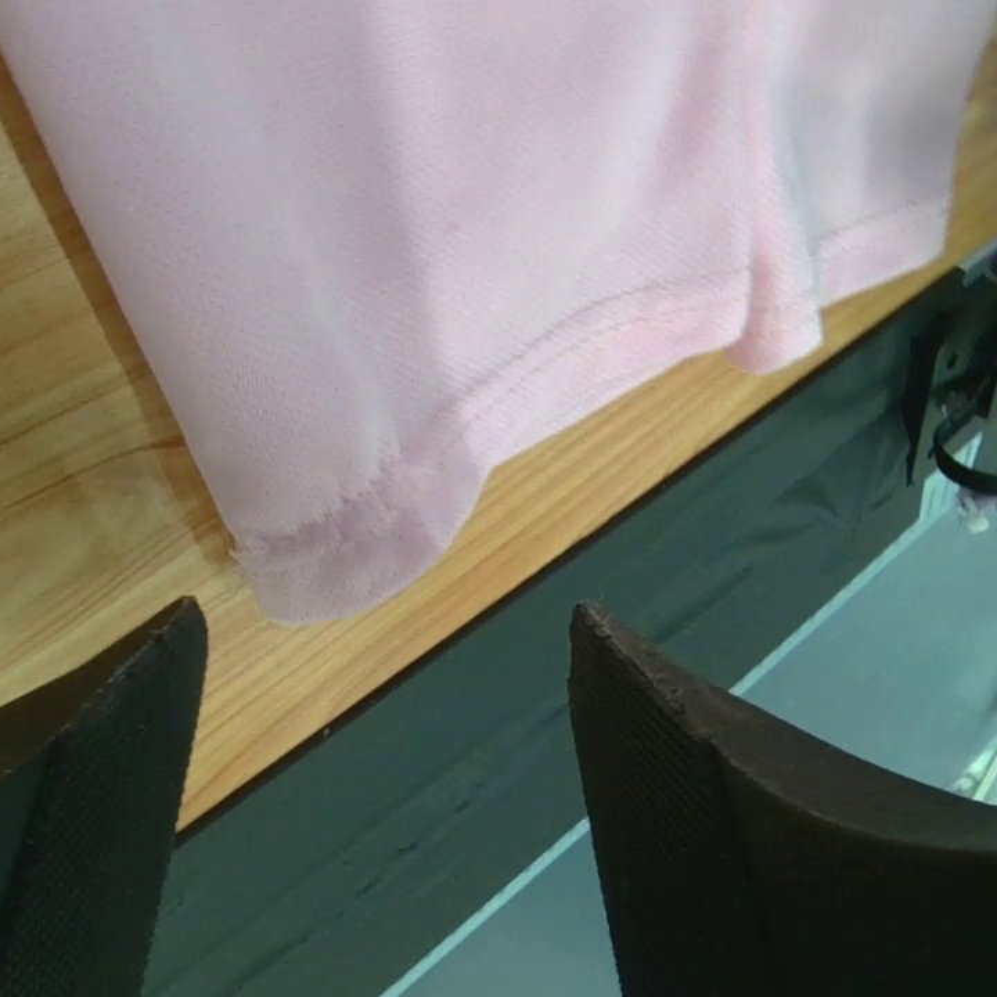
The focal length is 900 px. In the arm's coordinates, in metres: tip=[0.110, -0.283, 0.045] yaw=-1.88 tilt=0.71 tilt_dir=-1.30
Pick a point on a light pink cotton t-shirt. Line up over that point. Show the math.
Light pink cotton t-shirt: at (447, 205)
Spot straight below the gripper: (310, 559)
Gap right in the picture: about 0.039 m
Gap up in the picture: about 0.058 m
Picture right, in the arm's axes = (cos(yaw), sin(yaw)) = (cos(-1.88), sin(-1.88)) = (-0.304, -0.953)
Picture up, in the arm's axes = (-sin(yaw), cos(yaw)) = (0.953, -0.304)
Move = gap right * picture right + gap up * picture up = 0.039 * (-0.304, -0.953) + 0.058 * (0.953, -0.304) = (0.043, -0.055) m
Goal = tip + move = (0.110, -0.283) + (0.043, -0.055) = (0.153, -0.338) m
Length of the move = sqrt(0.043^2 + (-0.055)^2) = 0.070 m
Already lined up (within 0.02 m)? 0.070 >= 0.02, so no
